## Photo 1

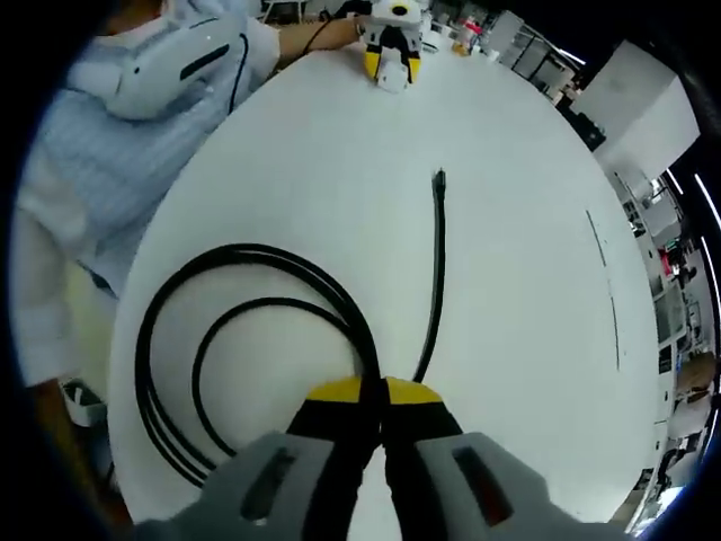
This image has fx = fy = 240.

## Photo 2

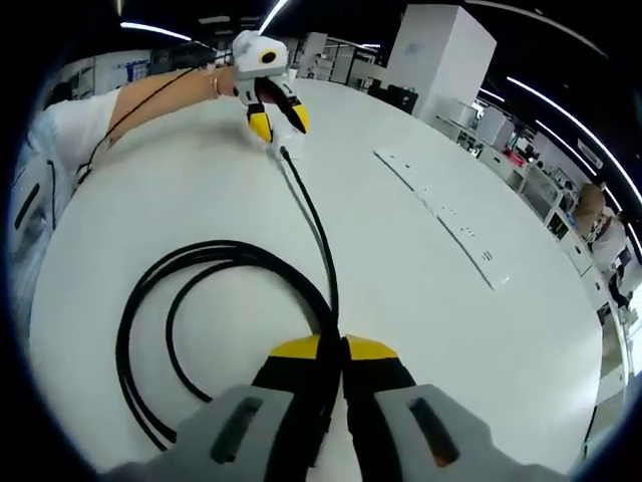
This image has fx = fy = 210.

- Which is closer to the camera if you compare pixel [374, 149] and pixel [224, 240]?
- Pixel [224, 240]
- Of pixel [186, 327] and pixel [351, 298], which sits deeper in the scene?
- Pixel [351, 298]
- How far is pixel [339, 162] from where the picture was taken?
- About 294 mm
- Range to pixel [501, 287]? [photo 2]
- About 195 mm
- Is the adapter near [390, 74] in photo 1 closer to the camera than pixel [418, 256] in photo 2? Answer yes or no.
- No
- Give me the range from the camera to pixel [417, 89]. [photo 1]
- About 289 mm
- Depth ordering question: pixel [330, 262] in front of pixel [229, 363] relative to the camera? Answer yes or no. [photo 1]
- No
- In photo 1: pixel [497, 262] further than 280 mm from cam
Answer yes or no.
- No
